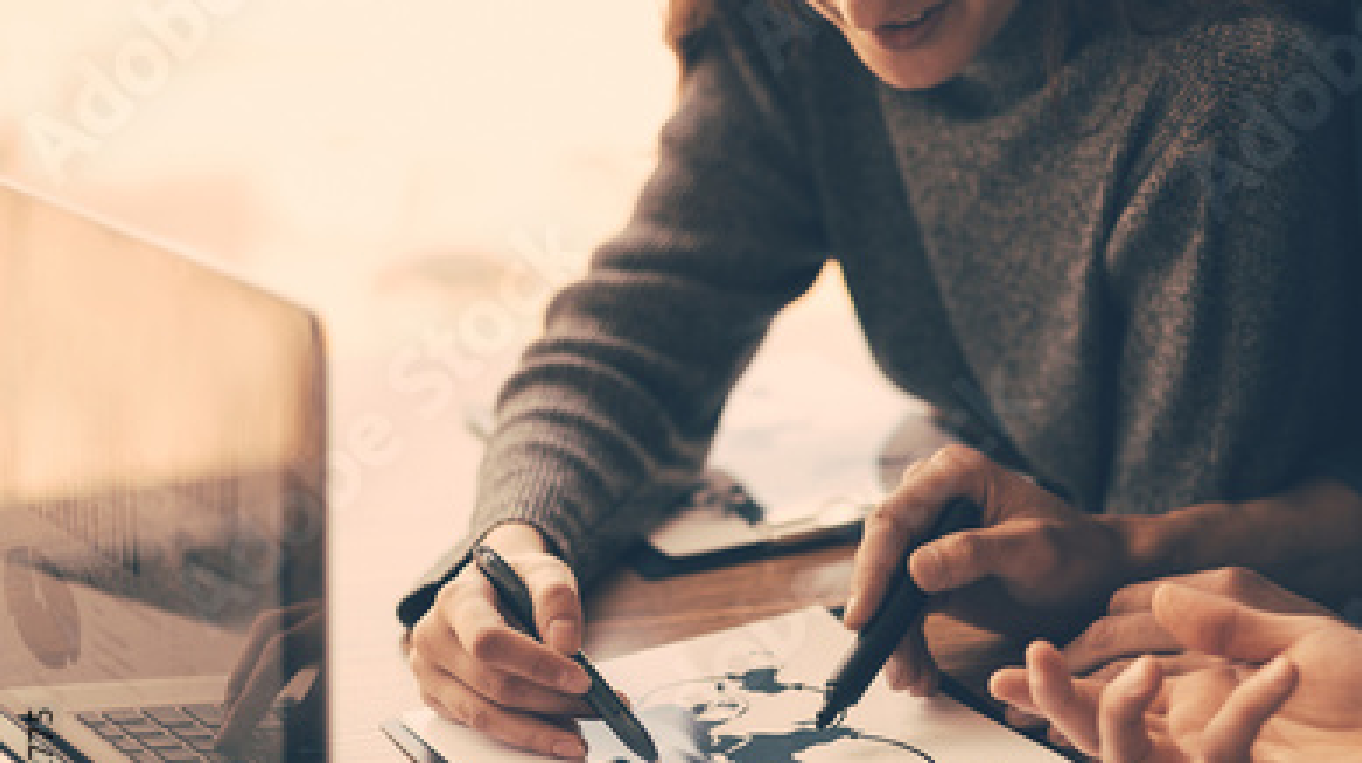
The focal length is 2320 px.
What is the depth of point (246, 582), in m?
0.840
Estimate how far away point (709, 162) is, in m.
1.349
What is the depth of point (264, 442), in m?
0.826
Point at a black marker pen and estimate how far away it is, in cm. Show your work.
Pixel: (891, 621)
Opposite edges: (821, 726), (968, 502)
Apparent span = sqrt((968 - 821)**2 + (726 - 502)**2) = 268 px
Real span ~ 11.8 cm
Depth = focal length * real span / apparent span = 2320 * 11.8 / 268 = 102.1 cm
